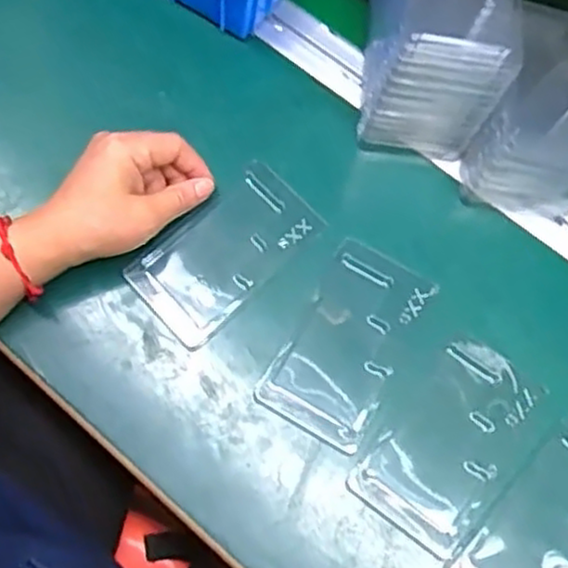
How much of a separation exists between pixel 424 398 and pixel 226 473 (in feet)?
0.447

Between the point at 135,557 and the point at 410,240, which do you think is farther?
the point at 135,557

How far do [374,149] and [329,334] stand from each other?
14.0 cm

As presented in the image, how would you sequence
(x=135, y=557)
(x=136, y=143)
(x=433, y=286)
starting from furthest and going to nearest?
1. (x=135, y=557)
2. (x=433, y=286)
3. (x=136, y=143)

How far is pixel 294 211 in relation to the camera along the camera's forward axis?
50.5 cm

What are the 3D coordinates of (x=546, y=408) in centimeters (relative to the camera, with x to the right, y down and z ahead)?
(16.5, 7.9, 48.3)

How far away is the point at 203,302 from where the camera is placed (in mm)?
493

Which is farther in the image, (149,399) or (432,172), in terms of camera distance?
(432,172)

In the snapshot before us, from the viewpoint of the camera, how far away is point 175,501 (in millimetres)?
457

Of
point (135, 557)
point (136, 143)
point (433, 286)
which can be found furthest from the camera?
point (135, 557)

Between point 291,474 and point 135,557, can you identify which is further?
point 135,557

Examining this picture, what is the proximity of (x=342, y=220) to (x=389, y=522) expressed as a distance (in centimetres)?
19.7

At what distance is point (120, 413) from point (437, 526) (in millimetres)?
210

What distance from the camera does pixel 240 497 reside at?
1.509 ft

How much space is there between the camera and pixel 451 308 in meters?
0.498

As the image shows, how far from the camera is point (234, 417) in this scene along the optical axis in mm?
474

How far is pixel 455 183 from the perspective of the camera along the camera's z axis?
53.3cm

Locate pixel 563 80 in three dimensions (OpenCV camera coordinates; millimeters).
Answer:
(187, -137, 502)

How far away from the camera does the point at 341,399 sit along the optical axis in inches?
18.95

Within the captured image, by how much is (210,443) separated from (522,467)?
0.195 metres

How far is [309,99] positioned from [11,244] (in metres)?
0.242

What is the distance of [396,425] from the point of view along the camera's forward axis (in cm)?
47.9

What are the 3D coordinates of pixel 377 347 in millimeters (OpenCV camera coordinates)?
(60, 42, 490)
